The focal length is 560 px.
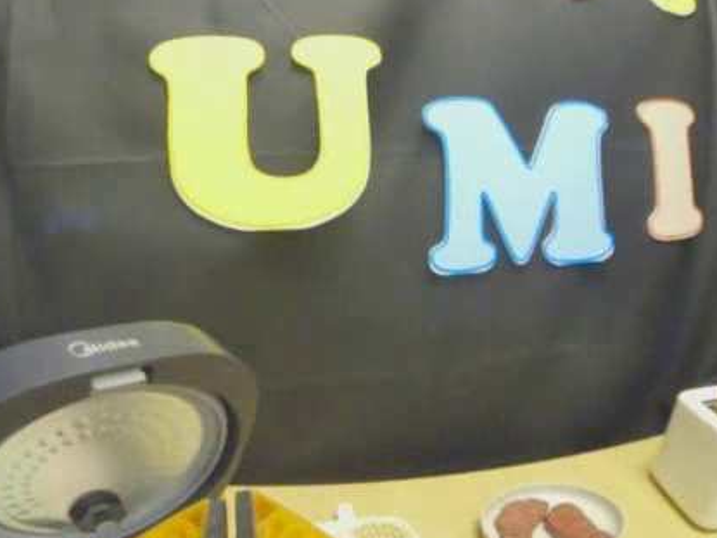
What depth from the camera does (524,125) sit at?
928 millimetres

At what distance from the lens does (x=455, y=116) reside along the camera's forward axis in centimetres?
89.3

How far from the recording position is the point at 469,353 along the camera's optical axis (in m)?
0.960

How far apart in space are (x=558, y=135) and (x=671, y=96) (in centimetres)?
35.6

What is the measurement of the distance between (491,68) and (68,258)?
803mm

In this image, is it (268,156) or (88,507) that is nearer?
(88,507)

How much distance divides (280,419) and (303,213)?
39.2 cm

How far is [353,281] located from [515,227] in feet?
1.016

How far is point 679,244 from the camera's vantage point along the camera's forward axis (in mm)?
1054

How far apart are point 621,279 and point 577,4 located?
0.614 meters

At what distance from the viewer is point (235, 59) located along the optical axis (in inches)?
31.26

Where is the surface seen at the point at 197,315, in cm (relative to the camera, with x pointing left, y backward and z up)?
(24.9, -83.4, -8.5)

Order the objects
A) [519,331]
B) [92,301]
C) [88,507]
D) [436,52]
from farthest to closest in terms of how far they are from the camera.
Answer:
[519,331] → [436,52] → [92,301] → [88,507]

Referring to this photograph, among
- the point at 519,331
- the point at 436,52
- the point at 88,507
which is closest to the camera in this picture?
the point at 88,507

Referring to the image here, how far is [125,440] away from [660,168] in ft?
3.626

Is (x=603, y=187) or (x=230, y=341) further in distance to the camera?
(x=603, y=187)

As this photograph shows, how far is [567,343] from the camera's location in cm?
101.0

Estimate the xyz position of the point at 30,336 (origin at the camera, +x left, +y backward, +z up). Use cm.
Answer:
(52.0, -76.8, -13.4)

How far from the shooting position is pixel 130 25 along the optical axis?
2.459 feet

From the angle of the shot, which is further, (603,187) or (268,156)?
(603,187)

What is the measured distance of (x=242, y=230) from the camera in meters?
0.834

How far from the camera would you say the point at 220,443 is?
0.431 meters

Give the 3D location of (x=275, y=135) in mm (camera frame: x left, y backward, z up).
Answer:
(125, -831, 236)
